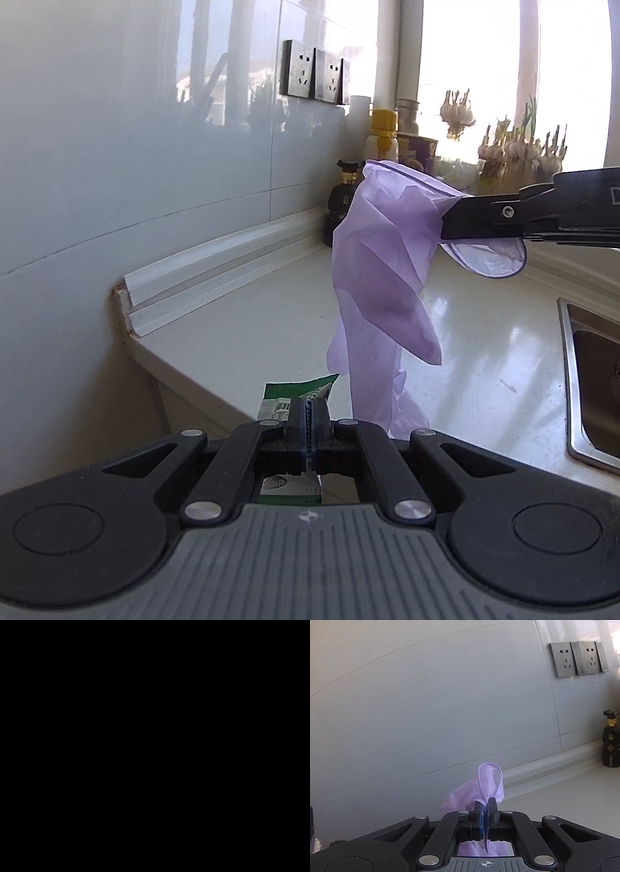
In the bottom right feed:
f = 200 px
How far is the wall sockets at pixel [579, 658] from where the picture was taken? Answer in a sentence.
The wall sockets at pixel [579, 658] sits 39.6 centimeters from the camera.

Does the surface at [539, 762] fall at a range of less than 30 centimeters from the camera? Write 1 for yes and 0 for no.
0

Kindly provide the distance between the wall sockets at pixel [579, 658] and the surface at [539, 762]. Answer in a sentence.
The wall sockets at pixel [579, 658] and the surface at [539, 762] are 28.8 centimeters apart.

